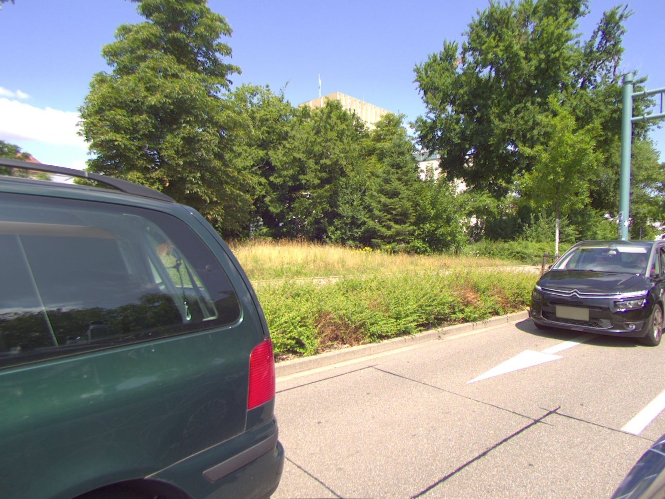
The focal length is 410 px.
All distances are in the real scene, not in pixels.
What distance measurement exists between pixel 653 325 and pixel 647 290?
1.65 ft

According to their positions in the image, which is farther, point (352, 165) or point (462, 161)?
point (462, 161)

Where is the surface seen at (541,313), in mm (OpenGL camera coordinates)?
(3453, -1020, -6828)

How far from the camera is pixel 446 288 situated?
25.2 ft

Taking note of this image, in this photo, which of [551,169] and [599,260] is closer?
[599,260]

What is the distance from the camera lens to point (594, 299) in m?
6.36

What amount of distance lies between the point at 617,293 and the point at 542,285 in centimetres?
121

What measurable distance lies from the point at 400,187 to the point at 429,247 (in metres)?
3.66

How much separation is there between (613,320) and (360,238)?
20.7 metres

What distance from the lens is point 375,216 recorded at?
23.8 m

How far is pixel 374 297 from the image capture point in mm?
6312

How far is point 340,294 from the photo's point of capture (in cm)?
593

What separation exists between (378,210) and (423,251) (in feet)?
10.7

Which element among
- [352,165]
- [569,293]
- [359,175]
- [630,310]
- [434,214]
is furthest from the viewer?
[352,165]

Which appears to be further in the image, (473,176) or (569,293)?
(473,176)

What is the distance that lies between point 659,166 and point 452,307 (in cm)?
4120

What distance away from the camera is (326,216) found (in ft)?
88.4

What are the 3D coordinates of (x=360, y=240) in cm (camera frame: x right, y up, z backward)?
(192, 56, -2706)

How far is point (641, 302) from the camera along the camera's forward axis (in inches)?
247

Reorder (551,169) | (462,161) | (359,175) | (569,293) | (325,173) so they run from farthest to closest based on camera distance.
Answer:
(462,161) → (359,175) → (325,173) → (551,169) → (569,293)

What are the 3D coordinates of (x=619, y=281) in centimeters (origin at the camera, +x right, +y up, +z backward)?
(445, -48, -641)

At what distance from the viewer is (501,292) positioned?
8.49 metres

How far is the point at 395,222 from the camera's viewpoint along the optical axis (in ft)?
78.0
